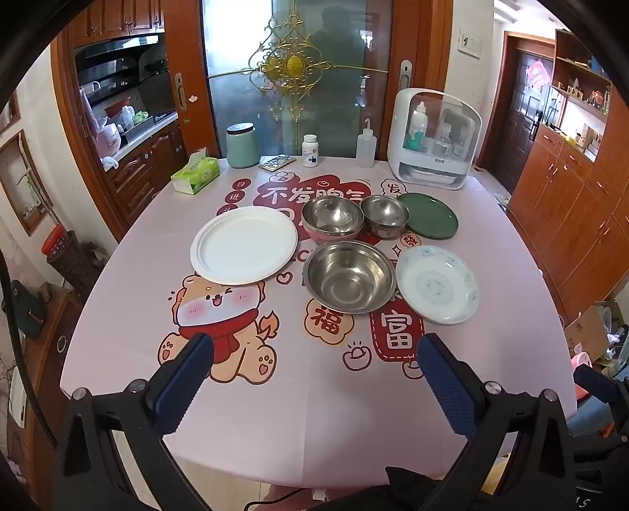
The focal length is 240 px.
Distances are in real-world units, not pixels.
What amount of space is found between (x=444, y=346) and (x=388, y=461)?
0.276 m

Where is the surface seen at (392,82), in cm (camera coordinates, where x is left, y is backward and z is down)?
(-25.3, -57.5, -58.8)

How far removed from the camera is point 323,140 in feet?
2.554

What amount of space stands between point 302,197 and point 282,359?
41.8 cm

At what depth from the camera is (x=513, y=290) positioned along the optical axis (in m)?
0.413

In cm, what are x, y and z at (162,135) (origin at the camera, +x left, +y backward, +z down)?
(117.5, -140.8, -102.2)

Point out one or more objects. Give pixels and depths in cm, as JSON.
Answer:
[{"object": "table", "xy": [354, 425], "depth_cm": 27.8}, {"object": "pink-sided steel bowl", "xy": [332, 220], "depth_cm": 49.0}, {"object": "blue-patterned plate", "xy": [437, 284], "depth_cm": 42.2}, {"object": "white plate", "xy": [244, 245], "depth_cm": 49.7}, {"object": "large steel bowl", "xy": [350, 277], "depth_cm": 44.2}, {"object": "green plate", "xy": [431, 215], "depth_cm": 56.6}]

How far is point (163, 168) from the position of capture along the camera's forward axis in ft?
5.020

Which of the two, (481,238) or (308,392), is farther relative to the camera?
(481,238)

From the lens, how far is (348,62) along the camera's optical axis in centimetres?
55.4

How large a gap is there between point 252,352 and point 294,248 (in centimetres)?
21.5

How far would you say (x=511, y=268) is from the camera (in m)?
0.455

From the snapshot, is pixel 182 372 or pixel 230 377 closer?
pixel 182 372

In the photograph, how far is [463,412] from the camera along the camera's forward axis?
61mm

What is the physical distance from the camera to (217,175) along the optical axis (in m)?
0.703

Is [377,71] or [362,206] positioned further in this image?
[377,71]

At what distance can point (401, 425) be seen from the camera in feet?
0.890

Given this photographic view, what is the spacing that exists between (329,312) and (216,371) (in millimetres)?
207
